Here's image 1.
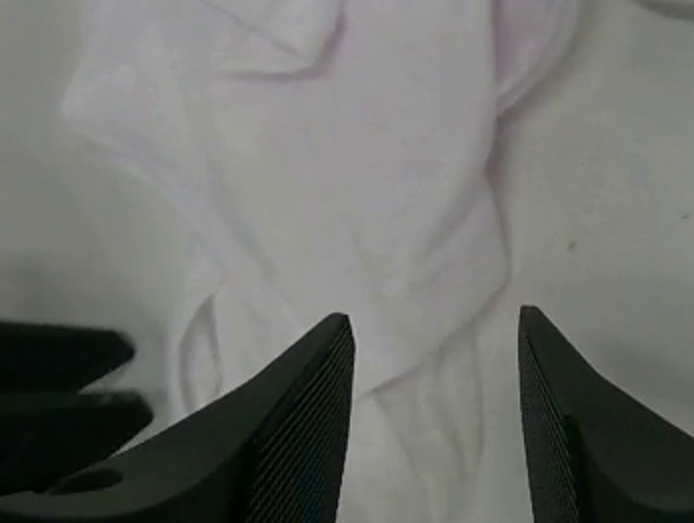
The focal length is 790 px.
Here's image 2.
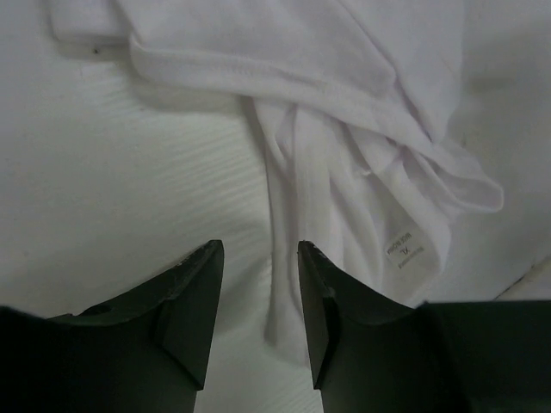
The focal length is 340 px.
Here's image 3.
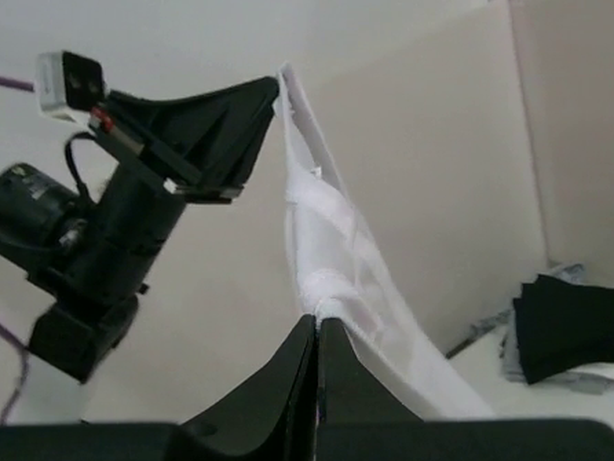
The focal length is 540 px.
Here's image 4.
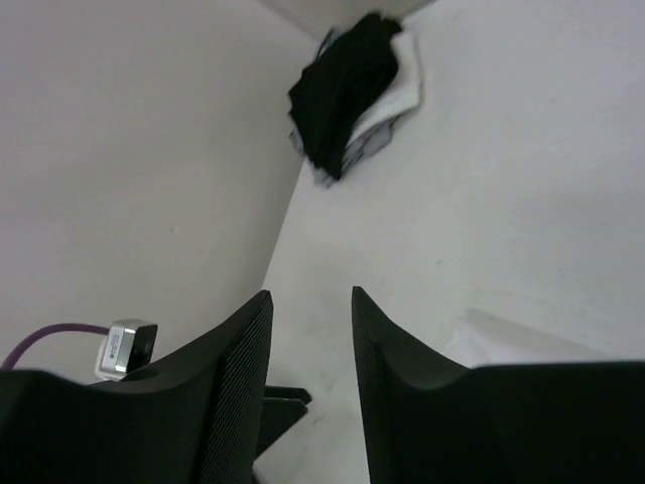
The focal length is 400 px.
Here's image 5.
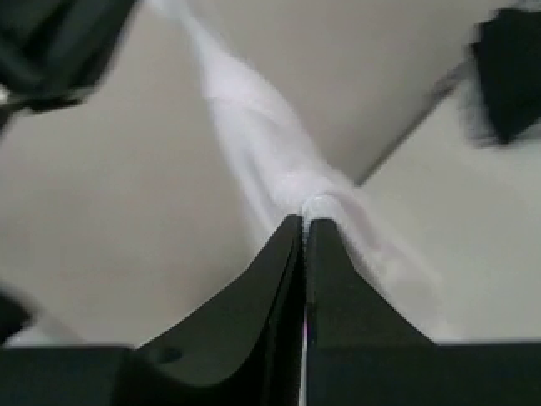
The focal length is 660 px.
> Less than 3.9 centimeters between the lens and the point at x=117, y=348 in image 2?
No
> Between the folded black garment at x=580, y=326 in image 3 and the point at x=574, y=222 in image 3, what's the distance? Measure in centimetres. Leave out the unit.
29.4
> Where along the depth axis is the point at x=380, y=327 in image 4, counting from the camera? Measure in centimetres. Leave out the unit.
10.4
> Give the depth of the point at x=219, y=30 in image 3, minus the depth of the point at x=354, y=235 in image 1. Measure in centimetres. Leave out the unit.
51.2
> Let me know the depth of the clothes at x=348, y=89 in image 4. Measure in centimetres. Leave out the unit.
49.4
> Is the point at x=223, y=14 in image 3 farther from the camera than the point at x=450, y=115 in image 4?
Yes
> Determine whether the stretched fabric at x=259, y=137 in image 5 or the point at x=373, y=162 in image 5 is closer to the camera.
stretched fabric at x=259, y=137 in image 5
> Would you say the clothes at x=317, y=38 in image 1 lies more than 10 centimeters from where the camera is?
Yes
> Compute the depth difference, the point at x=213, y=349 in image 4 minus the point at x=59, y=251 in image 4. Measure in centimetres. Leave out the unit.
-52.4
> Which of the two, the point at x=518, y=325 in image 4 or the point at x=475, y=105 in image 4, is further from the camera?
point at x=475, y=105 in image 4
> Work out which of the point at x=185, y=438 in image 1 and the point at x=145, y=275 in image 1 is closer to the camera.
point at x=185, y=438 in image 1
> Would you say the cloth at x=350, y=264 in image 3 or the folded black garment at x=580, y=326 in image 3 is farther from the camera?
folded black garment
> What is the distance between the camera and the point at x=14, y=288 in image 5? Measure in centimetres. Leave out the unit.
80.7
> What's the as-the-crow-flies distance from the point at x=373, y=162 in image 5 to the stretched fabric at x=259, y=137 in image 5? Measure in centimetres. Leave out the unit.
86.6
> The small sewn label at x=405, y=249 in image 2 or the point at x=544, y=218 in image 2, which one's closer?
small sewn label at x=405, y=249 in image 2
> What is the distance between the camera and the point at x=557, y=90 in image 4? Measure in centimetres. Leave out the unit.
34.0
